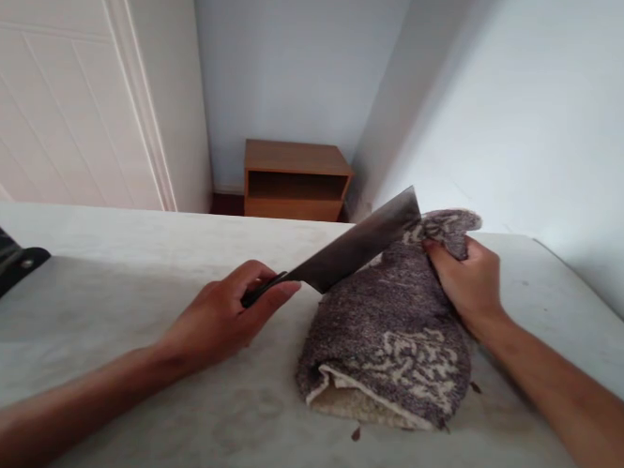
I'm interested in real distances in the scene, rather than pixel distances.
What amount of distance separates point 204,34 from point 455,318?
149.4 cm

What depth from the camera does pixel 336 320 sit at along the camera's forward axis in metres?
0.29

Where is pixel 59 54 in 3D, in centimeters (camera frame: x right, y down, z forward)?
(-54.5, -51.4, 61.3)

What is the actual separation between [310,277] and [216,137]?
1.45 meters

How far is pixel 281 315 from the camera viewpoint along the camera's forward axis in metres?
0.32

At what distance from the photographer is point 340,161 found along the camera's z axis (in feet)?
4.63

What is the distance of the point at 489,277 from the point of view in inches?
11.66

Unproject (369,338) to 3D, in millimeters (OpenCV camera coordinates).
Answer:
(51, 121, 264)

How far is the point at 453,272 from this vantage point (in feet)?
0.99

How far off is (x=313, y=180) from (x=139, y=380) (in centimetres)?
120.2

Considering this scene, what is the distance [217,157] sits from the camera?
1.57 metres

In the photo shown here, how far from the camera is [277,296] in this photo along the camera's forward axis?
0.26m

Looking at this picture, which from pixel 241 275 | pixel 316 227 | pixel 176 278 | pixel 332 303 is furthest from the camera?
pixel 316 227

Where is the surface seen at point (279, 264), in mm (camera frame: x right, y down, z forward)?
(-41, 50, 378)

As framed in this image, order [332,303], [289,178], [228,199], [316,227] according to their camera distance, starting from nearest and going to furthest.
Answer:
[332,303], [316,227], [289,178], [228,199]

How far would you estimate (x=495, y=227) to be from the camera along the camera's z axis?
62.1cm

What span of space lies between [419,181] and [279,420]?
2.847 feet

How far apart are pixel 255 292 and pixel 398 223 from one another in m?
0.19

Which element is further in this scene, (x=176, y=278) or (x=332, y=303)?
(x=176, y=278)

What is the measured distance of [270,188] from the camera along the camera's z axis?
133.7 cm

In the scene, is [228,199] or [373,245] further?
[228,199]

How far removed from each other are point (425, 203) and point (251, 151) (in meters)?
0.91

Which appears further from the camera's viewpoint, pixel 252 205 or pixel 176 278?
pixel 252 205
